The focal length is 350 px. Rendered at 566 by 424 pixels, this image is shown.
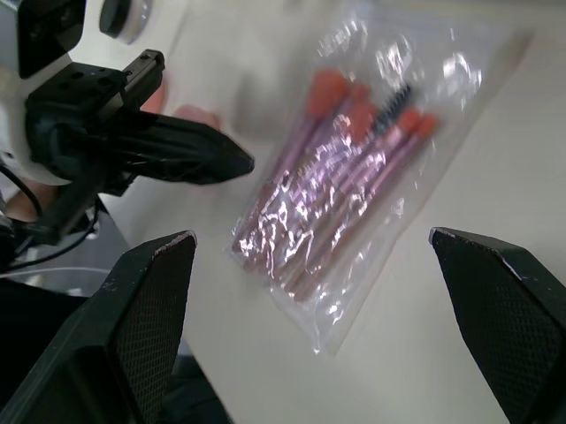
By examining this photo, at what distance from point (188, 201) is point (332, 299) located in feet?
0.465

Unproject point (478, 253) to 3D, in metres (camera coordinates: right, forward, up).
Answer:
(0.045, 0.079, -0.010)

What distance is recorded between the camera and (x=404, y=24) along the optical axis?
15.9 centimetres

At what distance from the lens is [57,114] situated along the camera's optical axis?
152 millimetres

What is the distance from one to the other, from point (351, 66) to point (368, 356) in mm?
139

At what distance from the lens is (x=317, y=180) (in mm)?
178

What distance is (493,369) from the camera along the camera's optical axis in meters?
0.075

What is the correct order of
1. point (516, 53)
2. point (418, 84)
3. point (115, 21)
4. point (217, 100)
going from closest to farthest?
point (516, 53) → point (418, 84) → point (217, 100) → point (115, 21)

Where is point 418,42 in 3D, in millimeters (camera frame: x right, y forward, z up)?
(60, 153, 74)

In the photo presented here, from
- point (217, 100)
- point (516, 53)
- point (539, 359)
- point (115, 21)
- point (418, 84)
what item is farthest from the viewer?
point (115, 21)

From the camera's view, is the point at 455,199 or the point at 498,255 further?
the point at 455,199

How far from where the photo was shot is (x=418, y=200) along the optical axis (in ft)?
0.472

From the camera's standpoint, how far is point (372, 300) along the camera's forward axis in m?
0.151

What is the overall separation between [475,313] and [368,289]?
7.3cm

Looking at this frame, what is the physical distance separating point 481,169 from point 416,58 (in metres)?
0.058

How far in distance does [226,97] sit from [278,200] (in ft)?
0.321

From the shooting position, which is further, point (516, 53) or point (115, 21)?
point (115, 21)

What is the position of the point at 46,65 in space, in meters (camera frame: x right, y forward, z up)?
(-0.105, 0.152, 0.064)

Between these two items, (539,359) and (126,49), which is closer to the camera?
(539,359)

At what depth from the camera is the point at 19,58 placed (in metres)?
0.134

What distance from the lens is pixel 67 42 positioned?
15.7 cm

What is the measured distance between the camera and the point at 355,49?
17.6 cm

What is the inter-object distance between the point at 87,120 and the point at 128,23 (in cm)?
25.9
